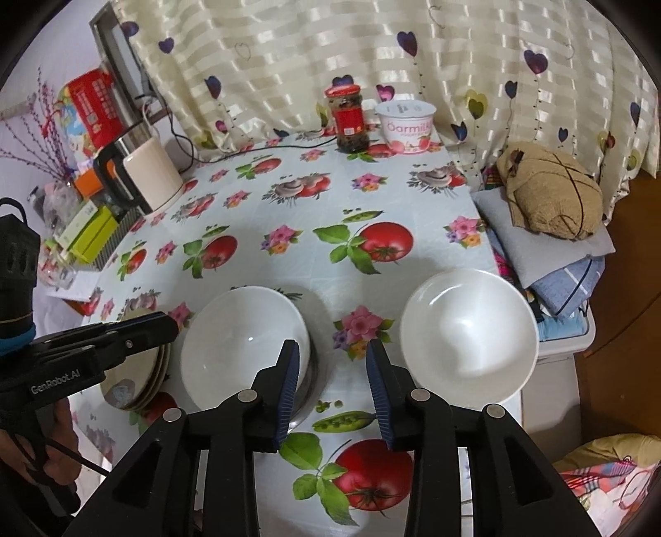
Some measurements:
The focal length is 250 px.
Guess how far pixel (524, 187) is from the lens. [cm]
Roughly 38.8 cm from the viewpoint.
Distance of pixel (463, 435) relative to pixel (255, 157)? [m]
0.644 m or so.
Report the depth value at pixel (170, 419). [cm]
The camera is 6.0 cm from pixel (170, 419).
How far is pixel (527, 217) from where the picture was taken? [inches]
Approximately 16.4 in.
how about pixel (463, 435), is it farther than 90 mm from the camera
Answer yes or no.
no
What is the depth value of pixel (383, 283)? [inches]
Depth: 10.5 in.
